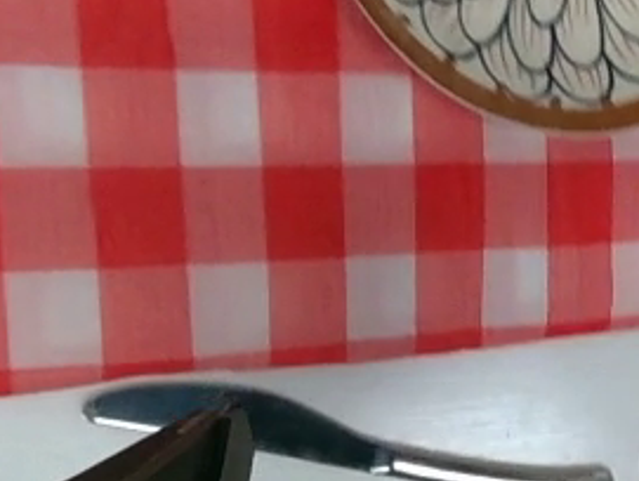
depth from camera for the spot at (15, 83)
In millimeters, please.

Approximately 311 millimeters.

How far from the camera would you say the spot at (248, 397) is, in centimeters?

Around 34.8 centimeters.

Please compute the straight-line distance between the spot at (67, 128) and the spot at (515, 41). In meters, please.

Approximately 0.156 meters.

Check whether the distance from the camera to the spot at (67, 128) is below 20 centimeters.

no

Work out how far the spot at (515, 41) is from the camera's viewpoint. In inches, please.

The spot at (515, 41) sits about 13.3 inches away.

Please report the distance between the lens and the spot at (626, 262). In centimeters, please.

It's roughly 36.8 centimeters from the lens.

